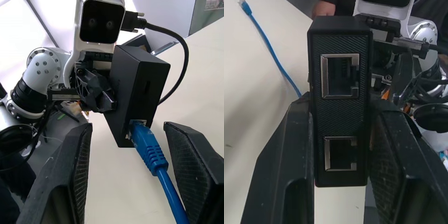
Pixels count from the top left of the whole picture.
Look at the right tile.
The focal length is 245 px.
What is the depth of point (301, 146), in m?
0.065
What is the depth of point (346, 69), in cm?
8.1
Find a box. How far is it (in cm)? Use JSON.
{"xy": [339, 99], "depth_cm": 8.2}
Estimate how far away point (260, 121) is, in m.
0.270
